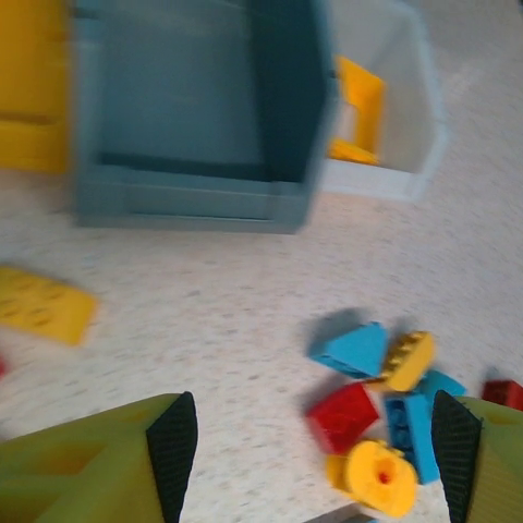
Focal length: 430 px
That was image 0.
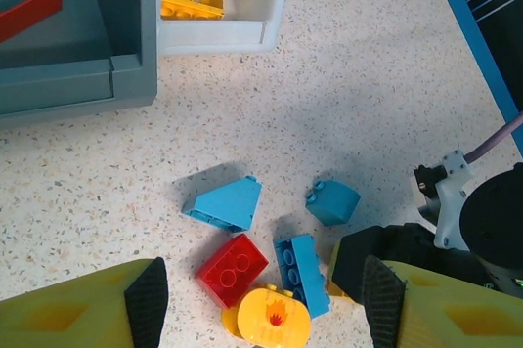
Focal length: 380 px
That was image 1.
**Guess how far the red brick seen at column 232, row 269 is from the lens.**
Around 28.6 cm.

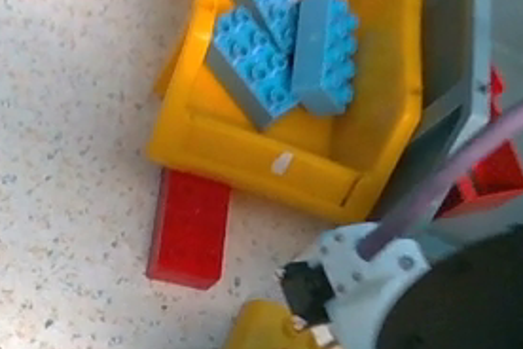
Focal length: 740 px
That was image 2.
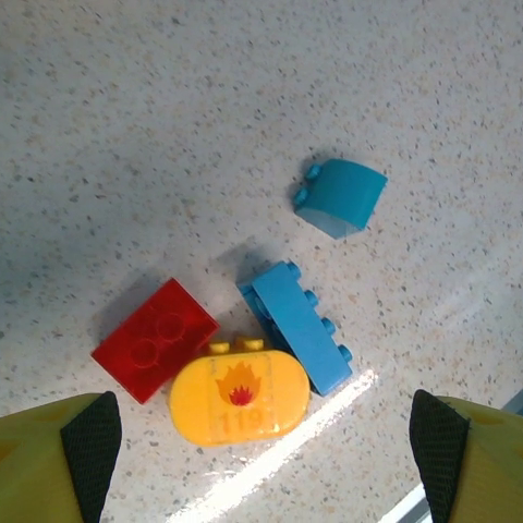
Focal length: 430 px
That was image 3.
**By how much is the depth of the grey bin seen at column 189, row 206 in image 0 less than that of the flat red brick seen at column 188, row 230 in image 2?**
8.4 cm.

